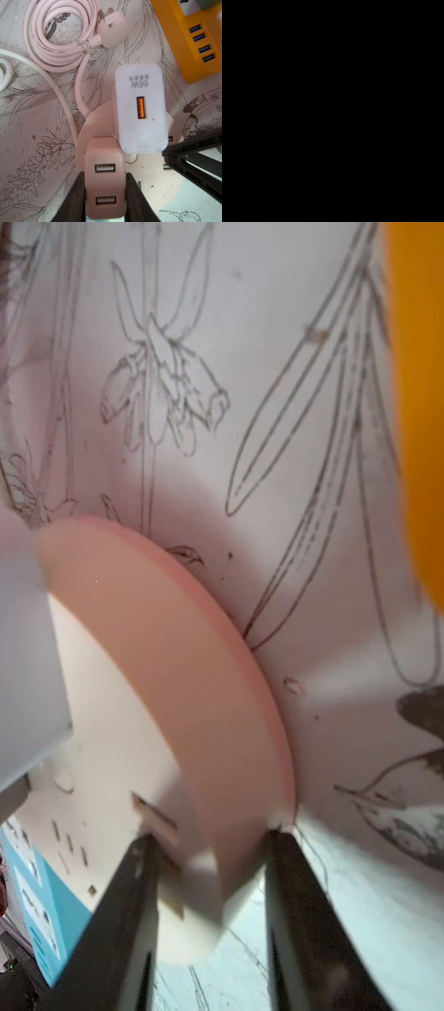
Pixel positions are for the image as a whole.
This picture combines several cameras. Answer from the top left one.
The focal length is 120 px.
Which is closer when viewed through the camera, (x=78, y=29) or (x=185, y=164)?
(x=185, y=164)

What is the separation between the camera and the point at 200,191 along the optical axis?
14.5 centimetres

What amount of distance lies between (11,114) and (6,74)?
0.164 ft

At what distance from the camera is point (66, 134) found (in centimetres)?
15.8

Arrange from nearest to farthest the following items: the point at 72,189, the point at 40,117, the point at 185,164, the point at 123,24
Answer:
the point at 72,189 → the point at 185,164 → the point at 123,24 → the point at 40,117

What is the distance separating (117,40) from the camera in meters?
0.154

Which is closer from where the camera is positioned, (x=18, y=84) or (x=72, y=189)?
(x=72, y=189)

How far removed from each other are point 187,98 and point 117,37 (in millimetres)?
107

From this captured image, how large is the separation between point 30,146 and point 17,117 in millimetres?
40

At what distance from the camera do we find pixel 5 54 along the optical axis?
160 mm

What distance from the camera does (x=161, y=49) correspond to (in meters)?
0.156

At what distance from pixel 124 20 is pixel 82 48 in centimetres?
5.6

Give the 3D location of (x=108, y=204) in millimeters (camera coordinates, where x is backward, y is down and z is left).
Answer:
(-77, 54, 2)

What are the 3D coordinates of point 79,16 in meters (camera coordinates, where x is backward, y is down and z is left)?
(-0.158, -0.115, 0.041)

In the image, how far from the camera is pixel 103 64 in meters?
0.159

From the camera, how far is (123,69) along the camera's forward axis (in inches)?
3.09

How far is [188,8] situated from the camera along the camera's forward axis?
128mm
